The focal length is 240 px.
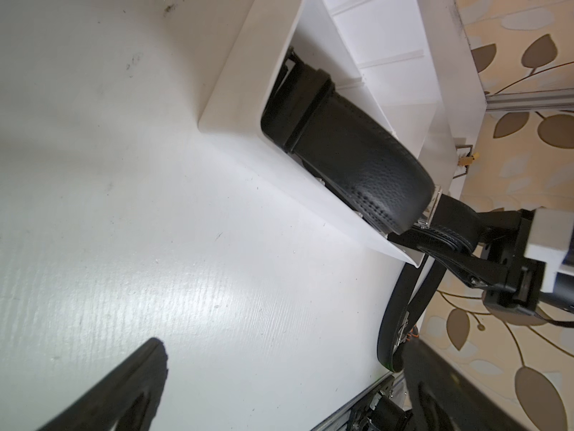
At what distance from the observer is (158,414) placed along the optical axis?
0.667 ft

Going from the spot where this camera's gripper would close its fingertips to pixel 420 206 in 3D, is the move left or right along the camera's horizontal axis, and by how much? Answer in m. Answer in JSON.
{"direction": "right", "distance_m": 0.079}

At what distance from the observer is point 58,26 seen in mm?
119

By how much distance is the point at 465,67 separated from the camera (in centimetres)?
49.7

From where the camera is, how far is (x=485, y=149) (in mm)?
711

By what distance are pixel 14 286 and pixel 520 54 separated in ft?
2.730

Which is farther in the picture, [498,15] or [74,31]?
[498,15]

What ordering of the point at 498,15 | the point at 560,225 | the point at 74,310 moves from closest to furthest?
the point at 74,310 < the point at 560,225 < the point at 498,15

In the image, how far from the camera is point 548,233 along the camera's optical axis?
22.0cm

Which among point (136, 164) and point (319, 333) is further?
point (319, 333)

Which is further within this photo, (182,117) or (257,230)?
(257,230)

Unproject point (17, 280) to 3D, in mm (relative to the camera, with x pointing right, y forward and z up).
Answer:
(-146, 129, -33)

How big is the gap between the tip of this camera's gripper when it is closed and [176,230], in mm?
124

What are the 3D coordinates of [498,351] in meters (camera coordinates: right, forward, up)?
(0.567, 0.647, -0.339)

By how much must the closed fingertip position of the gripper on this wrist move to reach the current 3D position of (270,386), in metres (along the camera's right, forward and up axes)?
(-0.020, 0.202, -0.147)

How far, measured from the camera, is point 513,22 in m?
0.444

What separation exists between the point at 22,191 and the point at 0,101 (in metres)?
0.040

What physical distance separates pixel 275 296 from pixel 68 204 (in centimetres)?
19.5

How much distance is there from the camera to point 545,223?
22.4 cm

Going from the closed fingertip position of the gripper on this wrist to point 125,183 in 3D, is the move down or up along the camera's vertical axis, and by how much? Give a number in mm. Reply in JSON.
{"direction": "up", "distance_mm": 69}

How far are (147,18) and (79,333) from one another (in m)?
0.187

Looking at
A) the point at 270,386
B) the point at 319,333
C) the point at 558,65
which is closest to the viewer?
the point at 270,386

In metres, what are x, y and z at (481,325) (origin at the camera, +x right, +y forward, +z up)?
(0.546, 0.679, -0.289)

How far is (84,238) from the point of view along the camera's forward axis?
14.5 cm

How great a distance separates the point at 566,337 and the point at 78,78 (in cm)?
94.9

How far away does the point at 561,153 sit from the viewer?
23.87 inches

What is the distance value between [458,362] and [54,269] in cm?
92.8
